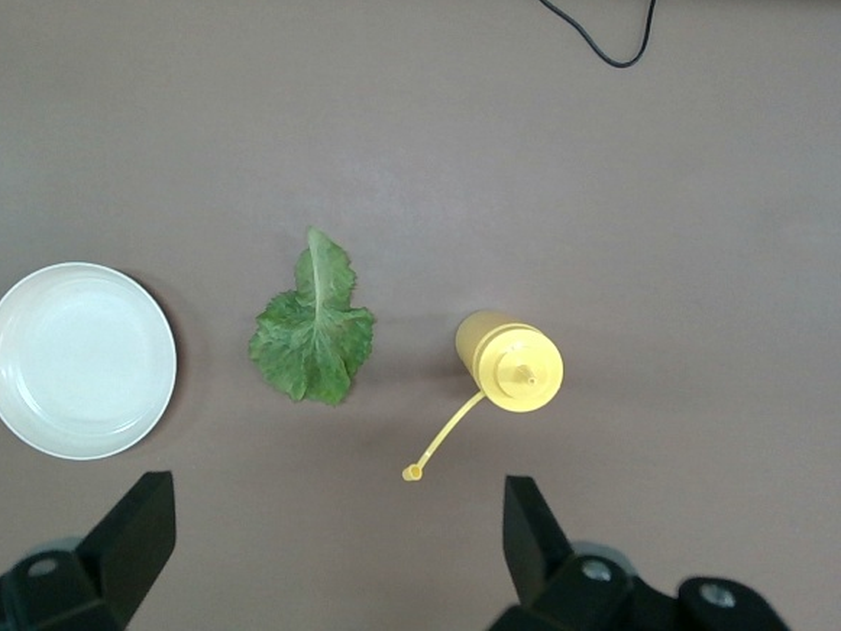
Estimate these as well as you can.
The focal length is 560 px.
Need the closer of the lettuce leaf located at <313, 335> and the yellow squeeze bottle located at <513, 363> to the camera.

the yellow squeeze bottle

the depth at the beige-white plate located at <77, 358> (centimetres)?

57.3 centimetres

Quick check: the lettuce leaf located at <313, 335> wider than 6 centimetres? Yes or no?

yes

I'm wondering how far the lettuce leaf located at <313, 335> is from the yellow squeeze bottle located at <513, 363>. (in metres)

0.225 metres

